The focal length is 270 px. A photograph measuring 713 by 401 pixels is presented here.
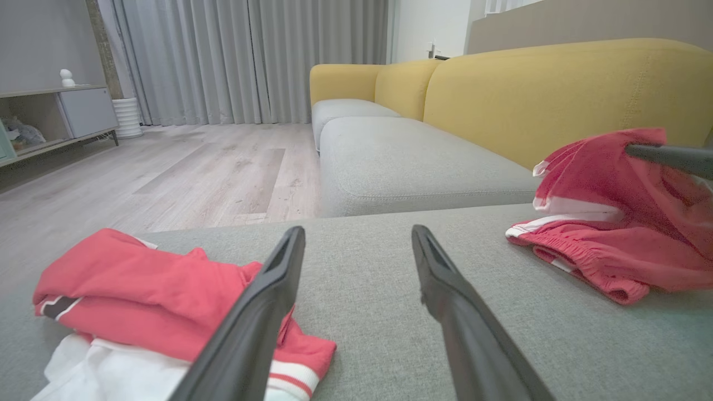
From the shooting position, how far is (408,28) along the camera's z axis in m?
2.50

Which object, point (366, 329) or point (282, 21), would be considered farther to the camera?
point (282, 21)

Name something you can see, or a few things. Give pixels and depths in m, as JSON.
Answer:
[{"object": "shorts", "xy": [607, 223], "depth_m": 0.280}, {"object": "grey sofa seat", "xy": [400, 161], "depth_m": 0.696}]

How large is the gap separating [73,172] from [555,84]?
2.53 meters

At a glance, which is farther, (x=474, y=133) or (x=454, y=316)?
(x=474, y=133)

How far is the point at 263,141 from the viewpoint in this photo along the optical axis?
2438mm

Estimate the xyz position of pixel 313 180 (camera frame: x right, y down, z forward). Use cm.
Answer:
(-24.9, -18.6, 157.5)

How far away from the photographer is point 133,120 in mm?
2504

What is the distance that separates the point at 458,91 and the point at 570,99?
593 mm

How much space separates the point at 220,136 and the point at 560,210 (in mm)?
2886

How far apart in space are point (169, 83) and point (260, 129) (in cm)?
120.3

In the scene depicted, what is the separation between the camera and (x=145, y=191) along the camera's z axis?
139.9cm

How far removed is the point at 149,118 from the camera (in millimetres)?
3093

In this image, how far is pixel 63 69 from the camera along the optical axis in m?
1.91

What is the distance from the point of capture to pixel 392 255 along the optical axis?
0.986 ft

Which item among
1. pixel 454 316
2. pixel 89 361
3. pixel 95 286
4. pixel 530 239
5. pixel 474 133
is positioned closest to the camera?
pixel 454 316

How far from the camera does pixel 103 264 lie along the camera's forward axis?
0.21 meters

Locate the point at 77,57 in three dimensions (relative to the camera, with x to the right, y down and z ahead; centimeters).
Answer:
(-242.1, -135.0, 220.5)
